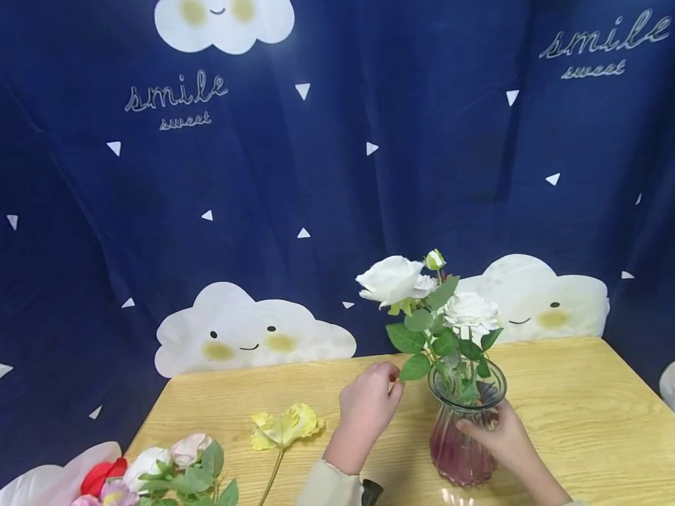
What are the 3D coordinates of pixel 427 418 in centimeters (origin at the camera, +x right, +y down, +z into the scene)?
(16.4, 33.7, 60.6)

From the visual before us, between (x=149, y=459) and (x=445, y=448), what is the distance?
1.541ft

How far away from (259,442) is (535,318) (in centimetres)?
61.8

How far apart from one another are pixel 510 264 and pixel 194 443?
0.683 m

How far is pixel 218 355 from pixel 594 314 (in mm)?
833

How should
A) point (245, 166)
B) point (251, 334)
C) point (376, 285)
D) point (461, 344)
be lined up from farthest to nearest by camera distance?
point (251, 334) → point (245, 166) → point (461, 344) → point (376, 285)

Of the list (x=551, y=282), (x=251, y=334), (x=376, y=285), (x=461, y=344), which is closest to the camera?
(x=376, y=285)

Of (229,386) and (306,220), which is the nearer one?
(306,220)

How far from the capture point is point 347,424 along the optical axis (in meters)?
0.382

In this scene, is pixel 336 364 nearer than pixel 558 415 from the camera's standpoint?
No

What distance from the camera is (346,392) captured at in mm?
421

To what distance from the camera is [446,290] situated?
1.399ft

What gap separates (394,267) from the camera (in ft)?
1.321

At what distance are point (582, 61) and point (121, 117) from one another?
0.670 meters

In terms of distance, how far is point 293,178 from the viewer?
565mm

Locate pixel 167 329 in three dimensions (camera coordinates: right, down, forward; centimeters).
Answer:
(-36.0, 18.0, 74.0)

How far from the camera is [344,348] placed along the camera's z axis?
2.521 feet

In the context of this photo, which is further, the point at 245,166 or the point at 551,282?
the point at 551,282

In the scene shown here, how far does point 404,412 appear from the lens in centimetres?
61.7

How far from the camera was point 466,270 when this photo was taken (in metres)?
0.652

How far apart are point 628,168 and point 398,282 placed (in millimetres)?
461

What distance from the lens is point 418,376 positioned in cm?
44.1

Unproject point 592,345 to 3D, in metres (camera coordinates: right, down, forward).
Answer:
(0.546, 0.220, 0.689)
